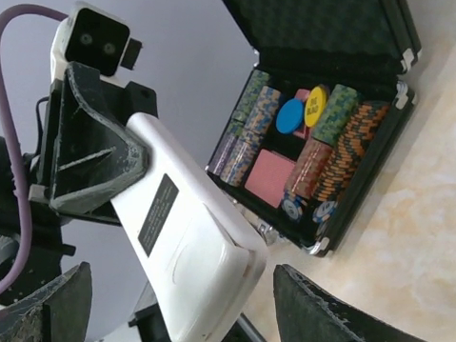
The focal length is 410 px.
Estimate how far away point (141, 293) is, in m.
0.84
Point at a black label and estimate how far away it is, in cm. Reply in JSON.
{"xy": [167, 191], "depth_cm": 18.4}
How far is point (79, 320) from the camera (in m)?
0.13
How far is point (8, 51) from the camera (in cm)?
58.6
